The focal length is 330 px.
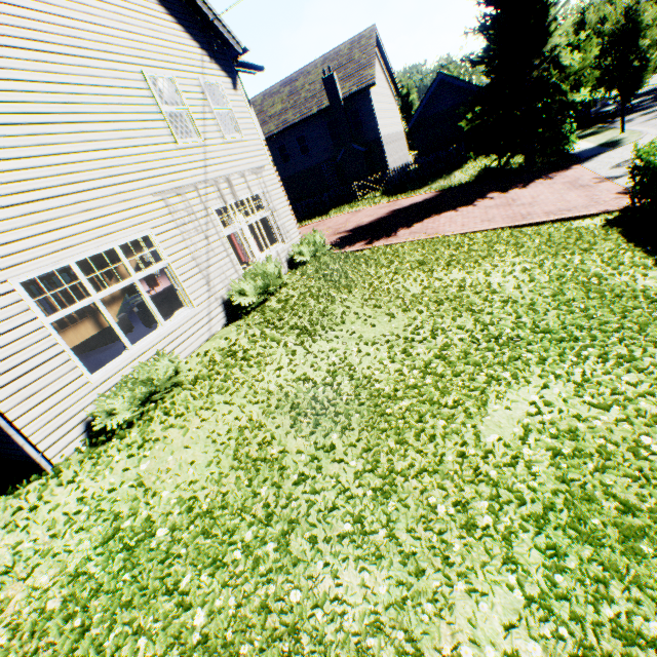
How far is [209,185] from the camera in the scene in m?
9.12

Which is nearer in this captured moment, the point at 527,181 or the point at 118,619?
the point at 118,619

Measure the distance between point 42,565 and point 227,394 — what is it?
9.84 feet

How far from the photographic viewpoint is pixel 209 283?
866 cm

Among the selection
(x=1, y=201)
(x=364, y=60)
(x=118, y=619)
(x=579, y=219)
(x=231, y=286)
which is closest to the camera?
(x=118, y=619)

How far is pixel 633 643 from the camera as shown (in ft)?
7.53

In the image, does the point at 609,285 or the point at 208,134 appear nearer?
the point at 609,285

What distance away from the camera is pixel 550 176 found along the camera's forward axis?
52.5ft

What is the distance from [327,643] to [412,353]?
4171 mm

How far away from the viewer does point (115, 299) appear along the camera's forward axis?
6.68 metres

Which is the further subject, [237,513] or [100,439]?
[100,439]

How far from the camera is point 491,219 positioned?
40.3 ft

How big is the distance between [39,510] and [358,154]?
28345mm

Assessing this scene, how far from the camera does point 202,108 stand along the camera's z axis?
9266mm

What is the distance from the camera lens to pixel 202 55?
31.3 ft

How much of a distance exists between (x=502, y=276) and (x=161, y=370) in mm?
7752

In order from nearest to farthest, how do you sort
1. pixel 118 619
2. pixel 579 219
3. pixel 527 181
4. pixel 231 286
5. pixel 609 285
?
pixel 118 619
pixel 609 285
pixel 231 286
pixel 579 219
pixel 527 181

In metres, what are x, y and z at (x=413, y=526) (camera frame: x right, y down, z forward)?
(0.88, 2.05, 3.40)

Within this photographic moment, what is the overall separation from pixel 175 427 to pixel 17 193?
15.1ft

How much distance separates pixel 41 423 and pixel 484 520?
645 centimetres

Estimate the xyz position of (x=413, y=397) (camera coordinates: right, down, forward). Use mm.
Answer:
(1287, 1053, 4992)

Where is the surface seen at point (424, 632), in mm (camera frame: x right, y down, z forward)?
(774, 2456, 2650)

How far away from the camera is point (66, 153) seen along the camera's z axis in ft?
19.9
